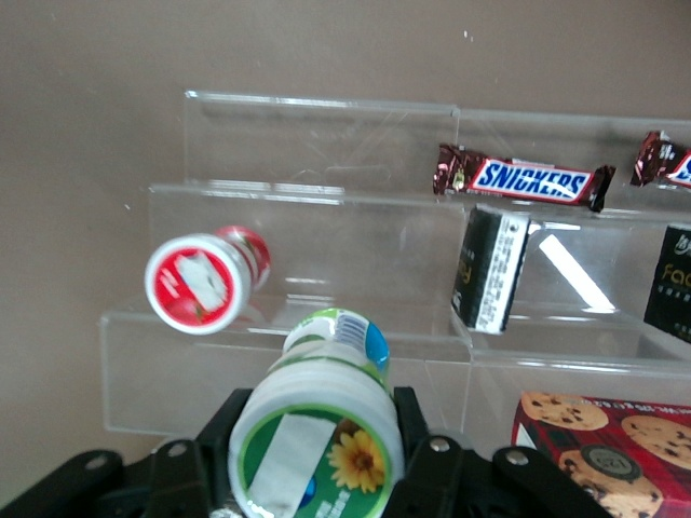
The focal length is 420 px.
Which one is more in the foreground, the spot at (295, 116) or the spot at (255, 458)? The spot at (295, 116) and the spot at (255, 458) differ in depth, and the closer of them is the spot at (255, 458).
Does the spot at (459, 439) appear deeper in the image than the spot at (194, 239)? yes
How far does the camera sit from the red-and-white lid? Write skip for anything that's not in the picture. The red-and-white lid appears at a camera distance of 22.6 centimeters.
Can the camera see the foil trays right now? no
